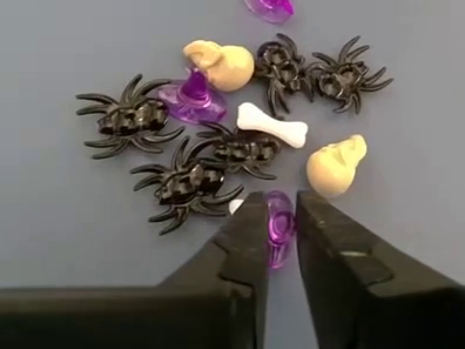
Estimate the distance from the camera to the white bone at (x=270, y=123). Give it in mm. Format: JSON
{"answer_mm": 128}
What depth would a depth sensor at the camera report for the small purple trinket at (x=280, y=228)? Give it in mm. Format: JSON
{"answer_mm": 120}
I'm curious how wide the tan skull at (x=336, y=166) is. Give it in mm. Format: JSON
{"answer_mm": 19}
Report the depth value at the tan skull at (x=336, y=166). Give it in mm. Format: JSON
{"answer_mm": 121}
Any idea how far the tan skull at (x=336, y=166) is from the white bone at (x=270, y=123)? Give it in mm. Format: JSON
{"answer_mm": 25}
